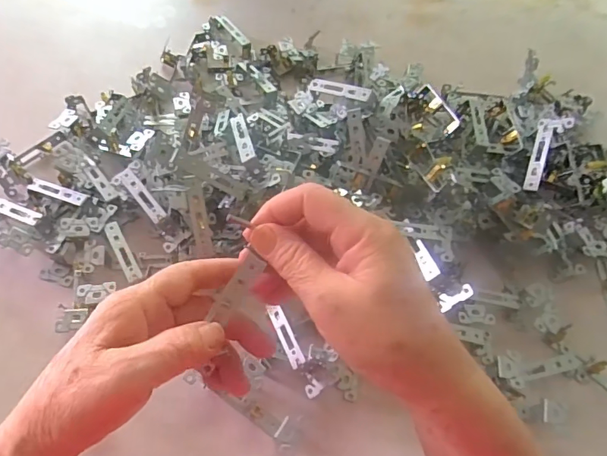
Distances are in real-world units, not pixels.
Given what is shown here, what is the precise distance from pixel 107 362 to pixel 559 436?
370mm

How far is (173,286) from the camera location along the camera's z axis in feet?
0.884

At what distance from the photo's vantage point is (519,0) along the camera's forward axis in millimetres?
784

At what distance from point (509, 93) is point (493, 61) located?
0.254 feet

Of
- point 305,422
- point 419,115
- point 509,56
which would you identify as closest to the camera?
point 305,422

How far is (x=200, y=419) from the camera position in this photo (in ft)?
1.202

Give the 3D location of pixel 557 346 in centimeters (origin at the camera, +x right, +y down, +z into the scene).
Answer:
(23.6, 11.2, 45.8)

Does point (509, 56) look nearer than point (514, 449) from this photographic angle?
No

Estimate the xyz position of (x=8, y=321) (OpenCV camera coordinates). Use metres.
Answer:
(-0.270, 0.085, 0.392)

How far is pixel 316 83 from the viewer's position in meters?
0.491

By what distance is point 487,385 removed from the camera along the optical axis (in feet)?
0.818

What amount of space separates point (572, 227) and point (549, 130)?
0.335 feet

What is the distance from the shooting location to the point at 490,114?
1.771 ft

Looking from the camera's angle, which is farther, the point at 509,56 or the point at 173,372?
the point at 509,56

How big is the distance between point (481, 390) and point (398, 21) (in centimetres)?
59.1

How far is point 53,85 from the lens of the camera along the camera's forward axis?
54.7cm

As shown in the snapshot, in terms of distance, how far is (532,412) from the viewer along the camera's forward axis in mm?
409

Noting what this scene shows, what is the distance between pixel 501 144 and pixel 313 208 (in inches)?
13.42

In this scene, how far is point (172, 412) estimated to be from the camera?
1.202ft

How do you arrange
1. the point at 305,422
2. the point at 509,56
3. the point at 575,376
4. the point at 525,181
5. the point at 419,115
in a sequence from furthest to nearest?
1. the point at 509,56
2. the point at 419,115
3. the point at 525,181
4. the point at 575,376
5. the point at 305,422

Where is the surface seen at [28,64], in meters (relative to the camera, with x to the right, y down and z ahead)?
(-0.354, -0.210, 0.563)

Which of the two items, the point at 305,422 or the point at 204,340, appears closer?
the point at 204,340

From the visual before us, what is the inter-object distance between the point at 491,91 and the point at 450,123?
0.149 m
